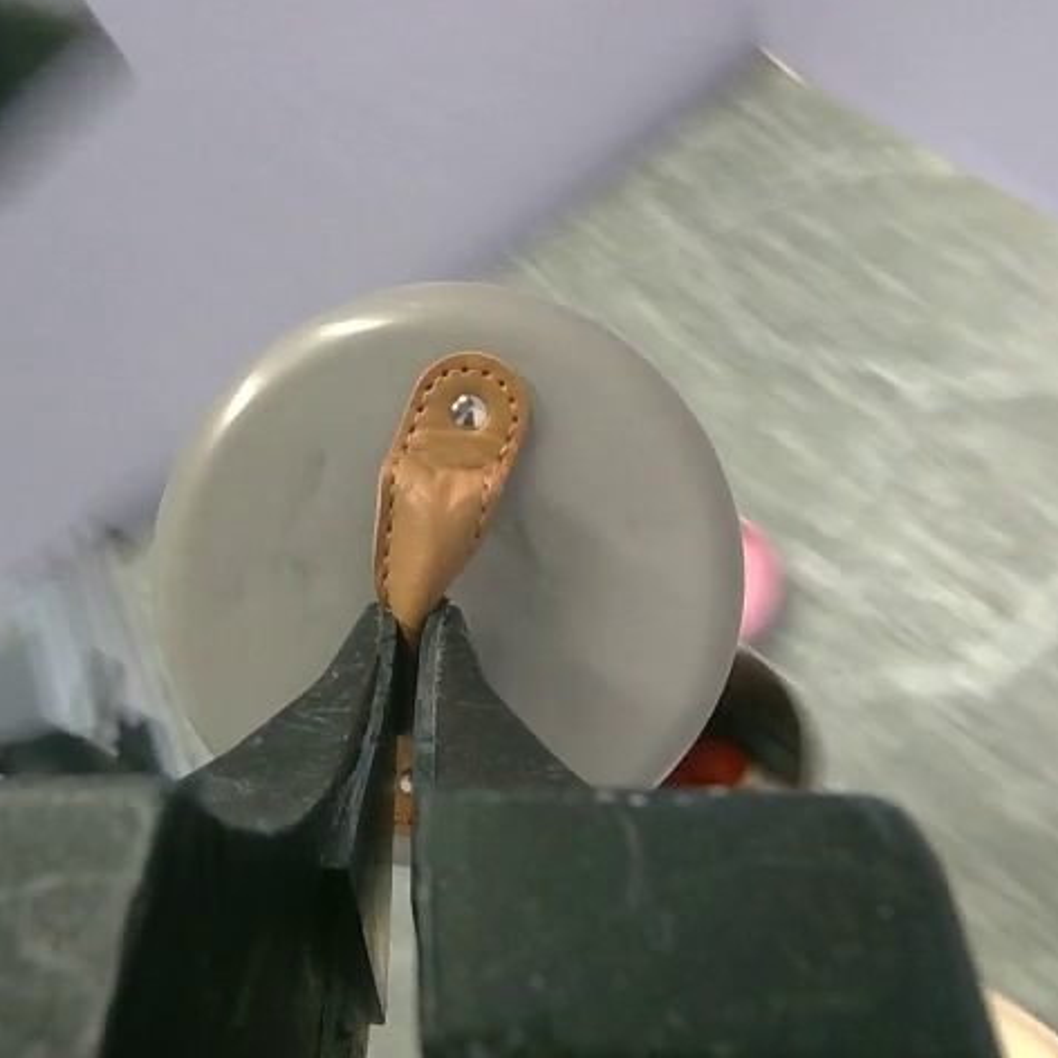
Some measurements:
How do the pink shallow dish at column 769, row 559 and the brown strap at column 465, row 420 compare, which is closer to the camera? the brown strap
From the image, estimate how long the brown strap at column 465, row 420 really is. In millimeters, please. 44 millimeters
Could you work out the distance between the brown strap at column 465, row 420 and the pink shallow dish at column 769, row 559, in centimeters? 42.9 centimeters
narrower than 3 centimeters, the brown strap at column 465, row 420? yep
